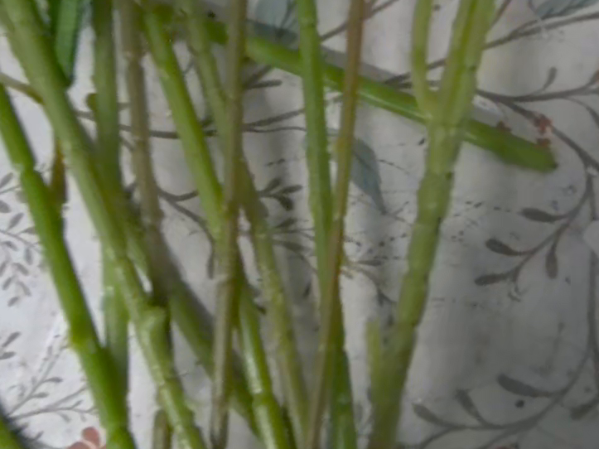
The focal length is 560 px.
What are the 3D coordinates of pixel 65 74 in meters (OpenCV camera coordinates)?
(-0.047, -0.031, 0.132)

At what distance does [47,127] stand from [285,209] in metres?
0.07

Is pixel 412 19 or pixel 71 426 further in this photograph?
pixel 71 426

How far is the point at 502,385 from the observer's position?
0.13 m

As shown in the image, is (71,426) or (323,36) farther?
(71,426)

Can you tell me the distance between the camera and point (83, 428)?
166 millimetres

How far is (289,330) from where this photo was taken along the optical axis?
13.6 centimetres

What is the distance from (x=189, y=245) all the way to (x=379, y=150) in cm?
5.5

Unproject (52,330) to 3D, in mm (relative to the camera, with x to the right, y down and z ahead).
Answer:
(-61, 25, 171)

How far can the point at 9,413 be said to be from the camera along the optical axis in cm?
17.4

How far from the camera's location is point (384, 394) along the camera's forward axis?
4.74 inches

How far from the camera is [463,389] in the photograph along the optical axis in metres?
0.13

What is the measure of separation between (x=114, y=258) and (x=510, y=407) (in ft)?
0.30

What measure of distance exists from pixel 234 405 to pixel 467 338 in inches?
2.29

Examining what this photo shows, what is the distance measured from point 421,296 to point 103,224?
68 millimetres

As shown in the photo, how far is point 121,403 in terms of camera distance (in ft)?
0.46

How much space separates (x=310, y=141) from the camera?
138mm

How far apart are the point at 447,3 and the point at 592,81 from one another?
4.1cm

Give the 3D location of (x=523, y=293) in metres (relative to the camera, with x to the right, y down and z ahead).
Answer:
(0.053, 0.015, 0.125)

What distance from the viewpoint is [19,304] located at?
0.571 feet
